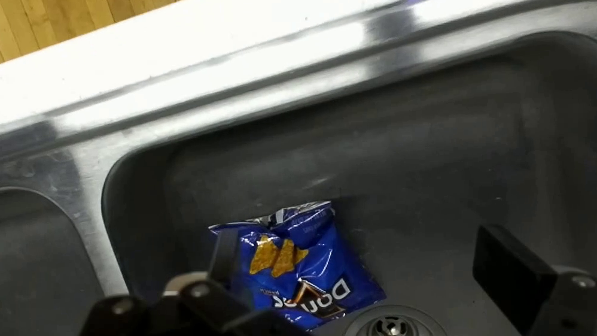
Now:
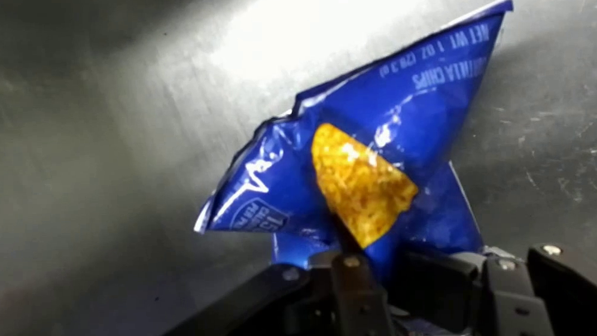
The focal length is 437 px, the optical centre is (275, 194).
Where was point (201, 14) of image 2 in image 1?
[213, 167]
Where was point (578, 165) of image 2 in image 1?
[367, 251]
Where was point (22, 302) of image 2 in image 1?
[152, 302]
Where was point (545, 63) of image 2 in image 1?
[356, 211]
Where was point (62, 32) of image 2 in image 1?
[156, 184]
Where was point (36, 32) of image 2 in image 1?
[149, 188]
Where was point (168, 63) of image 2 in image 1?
[195, 185]
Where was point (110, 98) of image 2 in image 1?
[168, 204]
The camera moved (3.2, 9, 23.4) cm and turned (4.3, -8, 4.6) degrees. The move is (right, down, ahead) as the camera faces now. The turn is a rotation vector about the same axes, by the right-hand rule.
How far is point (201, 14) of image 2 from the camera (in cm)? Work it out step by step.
Same point in image 1: (213, 167)
Lens distortion: small
Corrected for the turn = (213, 167) rotated by (-4.3, 8, -4.6) degrees = (274, 203)
Disparity in y = 203 − 14 = 189 px
Pixels from centre = 203 − 194 = 9 px
Depth = (focal length × move down − pixels from centre × move ahead) / disparity = (437 × 9 − 9 × 23.4) / 189 = (3933 − 210.6) / 189 = 3722.4 / 189 = 19.7 cm
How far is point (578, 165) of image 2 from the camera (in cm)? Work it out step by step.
Same point in image 1: (367, 251)
Lens distortion: small
Corrected for the turn = (367, 251) rotated by (-4.3, 8, -4.6) degrees = (441, 277)
Disparity in x = 441 − 578 = -137 px
Pixels from centre = 441 − 275 = 166 px
Depth = (focal length × move right − pixels from centre × move ahead) / disparity = (437 × 3.2 − 166 × 23.4) / (-137) = (1398.4 − 3884.4) / (-137) = -2486 / (-137) = 18.1 cm
